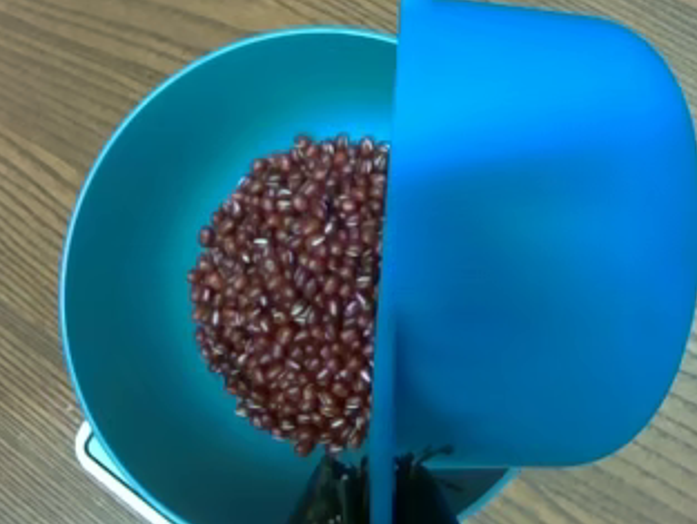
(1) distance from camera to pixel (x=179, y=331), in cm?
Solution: Close to 28.2 centimeters.
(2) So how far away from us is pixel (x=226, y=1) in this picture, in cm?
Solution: 34.8 centimeters.
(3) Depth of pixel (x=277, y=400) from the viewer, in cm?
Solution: 27.1 centimeters.
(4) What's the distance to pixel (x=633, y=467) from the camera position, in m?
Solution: Roughly 0.297 meters from the viewpoint.
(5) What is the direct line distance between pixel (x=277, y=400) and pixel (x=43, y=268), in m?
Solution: My estimate is 0.155 meters.
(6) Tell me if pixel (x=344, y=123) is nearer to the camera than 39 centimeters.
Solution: Yes.
